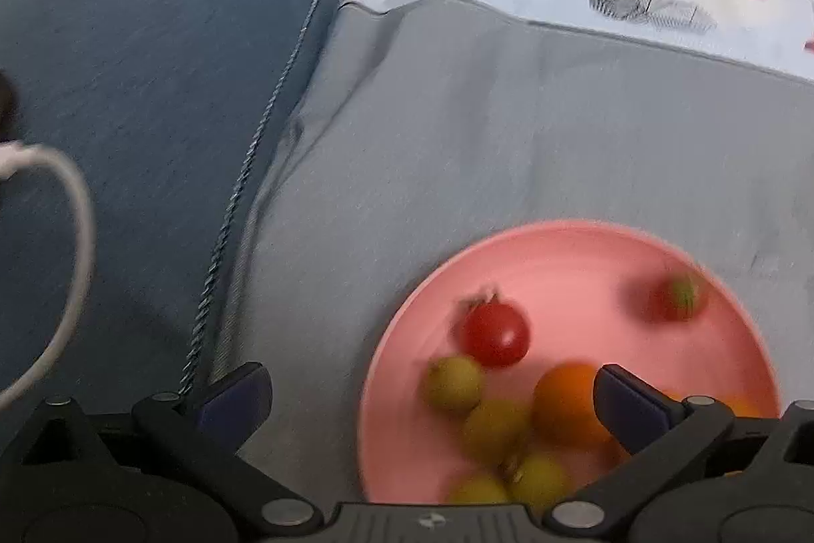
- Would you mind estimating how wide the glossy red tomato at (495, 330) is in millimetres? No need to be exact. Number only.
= 32
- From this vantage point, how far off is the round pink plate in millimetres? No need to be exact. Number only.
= 241
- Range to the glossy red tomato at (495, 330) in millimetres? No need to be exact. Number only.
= 216
